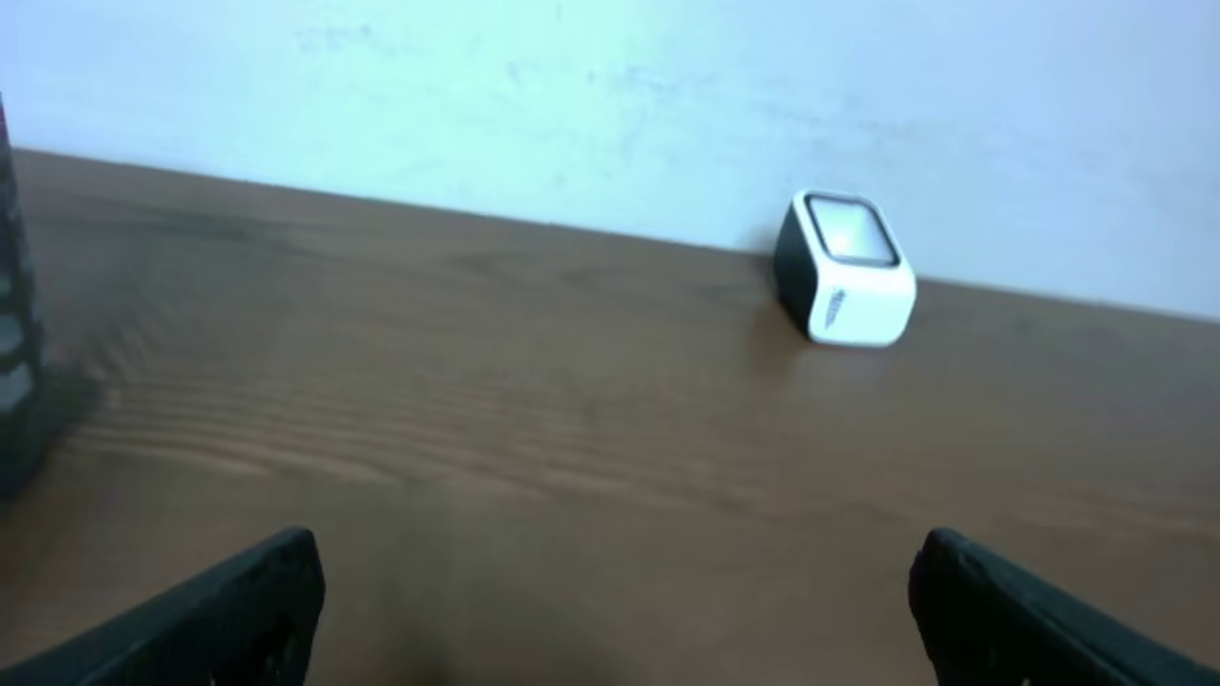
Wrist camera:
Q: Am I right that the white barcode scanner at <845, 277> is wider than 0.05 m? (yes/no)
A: yes
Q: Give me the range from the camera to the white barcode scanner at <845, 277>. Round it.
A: Looks like 47 cm.
